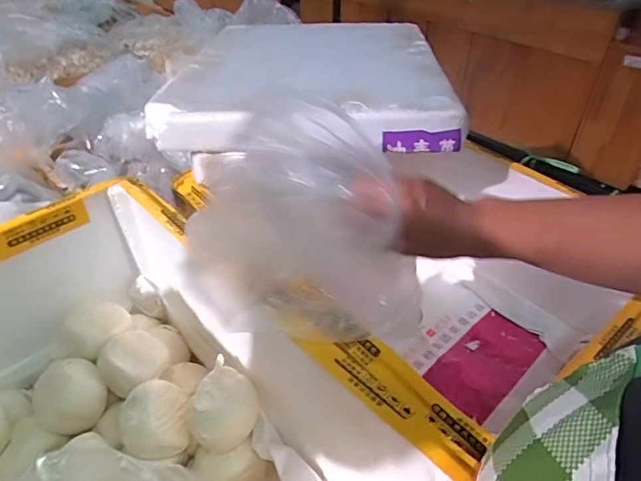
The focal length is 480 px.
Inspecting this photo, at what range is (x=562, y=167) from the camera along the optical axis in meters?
0.962

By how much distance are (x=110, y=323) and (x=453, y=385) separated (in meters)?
0.512

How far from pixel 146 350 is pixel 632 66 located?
6.710ft

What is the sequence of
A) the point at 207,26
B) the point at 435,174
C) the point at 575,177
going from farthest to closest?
the point at 207,26 > the point at 575,177 > the point at 435,174

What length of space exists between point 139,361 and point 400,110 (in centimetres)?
46.1

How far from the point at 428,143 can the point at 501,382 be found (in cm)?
39.2

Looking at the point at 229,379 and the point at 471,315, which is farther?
the point at 471,315

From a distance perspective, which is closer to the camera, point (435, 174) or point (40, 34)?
point (435, 174)

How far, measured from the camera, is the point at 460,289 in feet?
2.766

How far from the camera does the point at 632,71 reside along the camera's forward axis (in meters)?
1.846

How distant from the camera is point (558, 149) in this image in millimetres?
2470

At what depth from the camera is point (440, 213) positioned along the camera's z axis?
433 mm

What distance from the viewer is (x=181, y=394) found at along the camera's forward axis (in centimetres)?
60.1

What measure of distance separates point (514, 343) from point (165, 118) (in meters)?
0.639

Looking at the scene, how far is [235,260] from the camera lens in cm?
44.1

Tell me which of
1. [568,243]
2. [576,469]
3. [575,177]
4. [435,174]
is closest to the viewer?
[576,469]

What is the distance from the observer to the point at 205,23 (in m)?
1.319

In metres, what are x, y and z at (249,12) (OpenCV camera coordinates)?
(-0.192, -0.612, 1.282)

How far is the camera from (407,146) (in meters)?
0.635

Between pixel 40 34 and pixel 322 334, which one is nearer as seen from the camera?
pixel 322 334

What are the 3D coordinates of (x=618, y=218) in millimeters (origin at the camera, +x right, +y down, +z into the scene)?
(261, -20, 420)

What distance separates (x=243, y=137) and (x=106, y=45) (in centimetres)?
103.7

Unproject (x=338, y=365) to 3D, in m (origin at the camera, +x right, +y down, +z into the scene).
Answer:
(0.016, 0.113, 0.432)
